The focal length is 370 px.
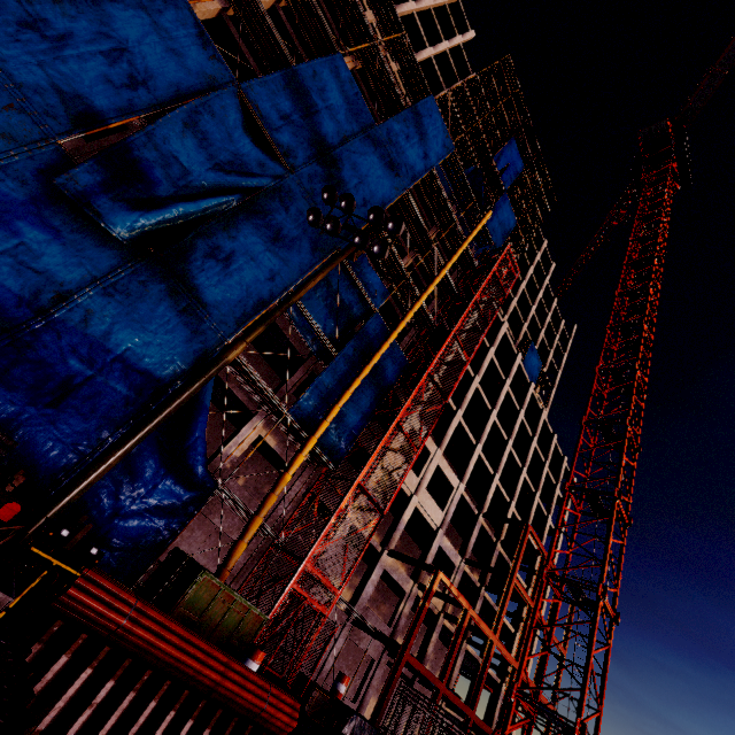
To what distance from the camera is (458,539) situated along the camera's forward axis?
3475 centimetres

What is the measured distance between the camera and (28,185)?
10945 millimetres

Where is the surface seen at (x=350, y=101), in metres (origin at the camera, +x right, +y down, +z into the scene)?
(-0.94, -14.94, 20.66)

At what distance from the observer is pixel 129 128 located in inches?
581

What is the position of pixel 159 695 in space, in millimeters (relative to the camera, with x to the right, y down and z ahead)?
(-4028, 6336, 7102)

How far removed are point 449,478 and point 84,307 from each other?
24337 millimetres

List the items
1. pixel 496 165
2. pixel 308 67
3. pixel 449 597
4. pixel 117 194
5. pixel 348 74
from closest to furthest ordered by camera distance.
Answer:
1. pixel 117 194
2. pixel 308 67
3. pixel 348 74
4. pixel 449 597
5. pixel 496 165

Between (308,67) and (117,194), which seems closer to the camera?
(117,194)

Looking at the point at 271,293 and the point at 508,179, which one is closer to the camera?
the point at 271,293

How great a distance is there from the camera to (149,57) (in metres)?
13.5

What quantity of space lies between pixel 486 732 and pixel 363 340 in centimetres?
2393

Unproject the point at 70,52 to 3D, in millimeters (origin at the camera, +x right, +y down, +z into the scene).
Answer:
(-9618, -10213, 11906)

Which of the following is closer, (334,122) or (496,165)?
(334,122)

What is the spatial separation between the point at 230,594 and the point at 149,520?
370 cm

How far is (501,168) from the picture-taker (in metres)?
42.6

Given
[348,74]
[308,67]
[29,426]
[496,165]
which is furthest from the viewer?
[496,165]

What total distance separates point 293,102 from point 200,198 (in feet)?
26.3

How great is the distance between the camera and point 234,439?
54.0 ft

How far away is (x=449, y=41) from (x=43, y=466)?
5187cm

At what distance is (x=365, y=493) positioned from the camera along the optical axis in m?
17.8

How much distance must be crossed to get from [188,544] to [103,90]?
1941 cm

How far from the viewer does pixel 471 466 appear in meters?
29.6

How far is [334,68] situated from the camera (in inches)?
787
